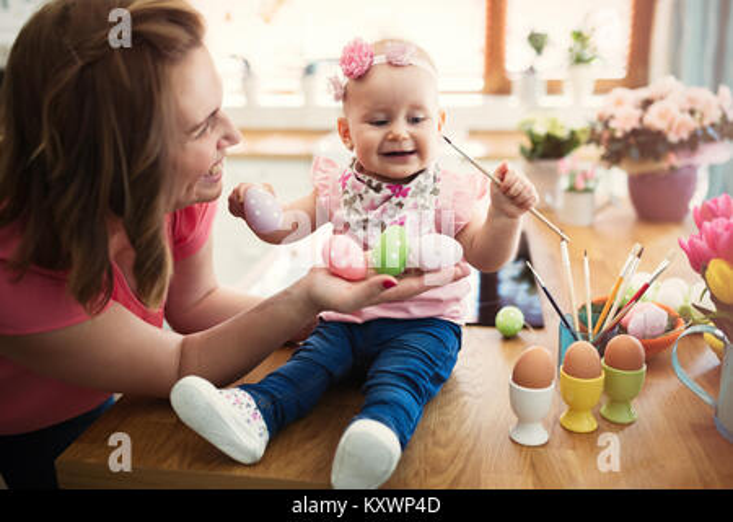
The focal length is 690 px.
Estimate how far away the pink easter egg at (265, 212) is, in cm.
94.0
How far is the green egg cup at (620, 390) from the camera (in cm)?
80.7
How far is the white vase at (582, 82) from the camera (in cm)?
232.4
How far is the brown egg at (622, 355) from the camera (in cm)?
79.6
